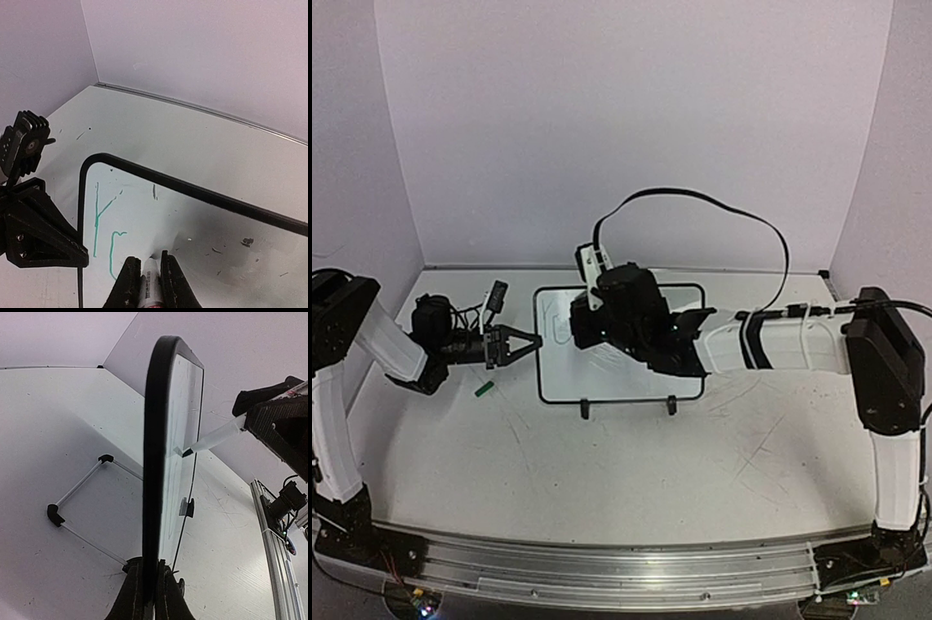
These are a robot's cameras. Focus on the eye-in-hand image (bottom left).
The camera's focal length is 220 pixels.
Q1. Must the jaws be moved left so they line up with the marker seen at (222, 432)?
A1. no

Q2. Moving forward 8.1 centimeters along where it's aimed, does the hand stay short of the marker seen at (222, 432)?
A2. no

